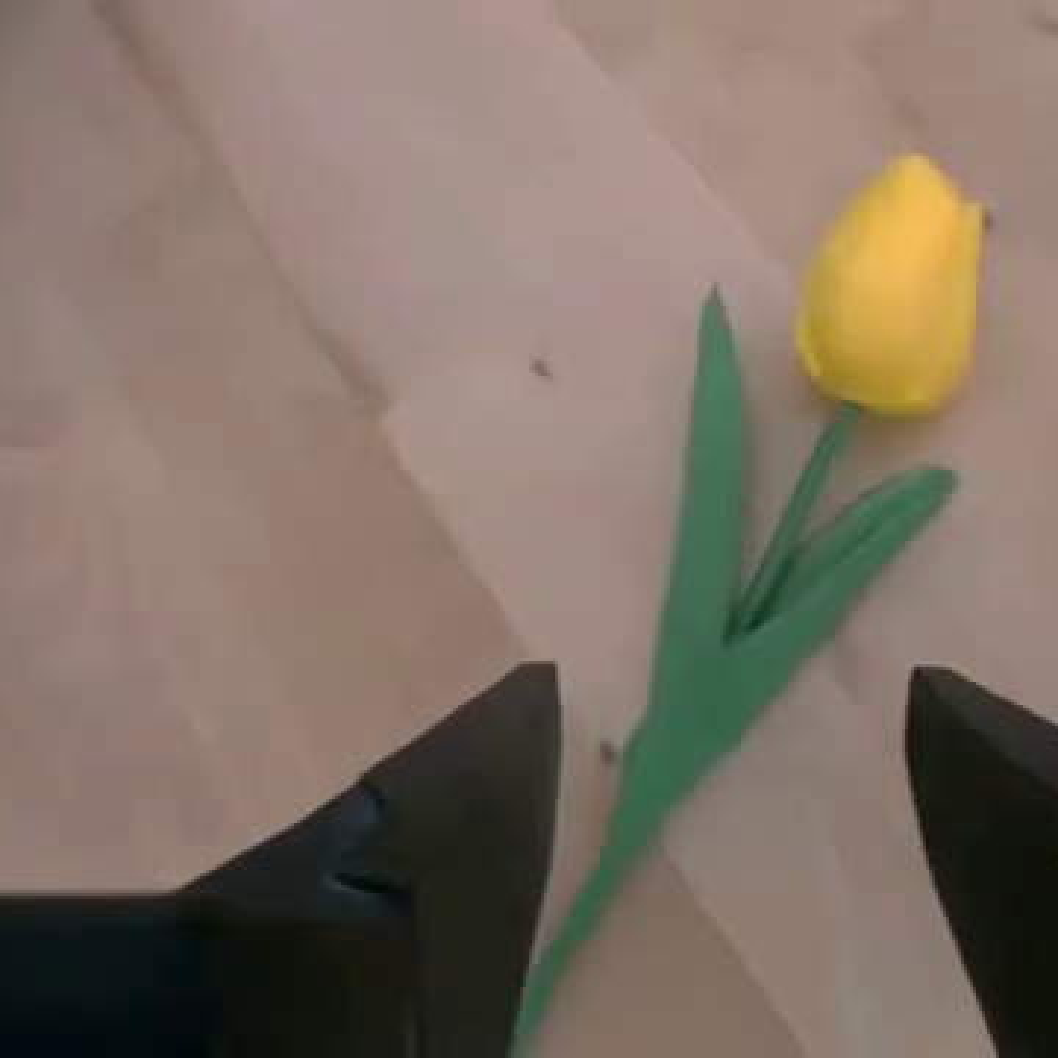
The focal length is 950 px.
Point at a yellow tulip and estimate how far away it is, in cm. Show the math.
Location: (894, 286)
Edge pixels: (864, 409), (932, 159)
Span in pixels = √((932 − 864)² + (409 − 159)²) = 259 px
Real span ≈ 4.8 cm
Depth = focal length × real span ÷ span in pixels = 950 × 4.8 ÷ 259 = 17.6 cm
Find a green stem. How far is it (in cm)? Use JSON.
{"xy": [692, 692], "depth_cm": 18.2}
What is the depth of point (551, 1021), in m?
0.181
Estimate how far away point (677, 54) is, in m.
0.226
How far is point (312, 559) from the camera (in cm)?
21.0
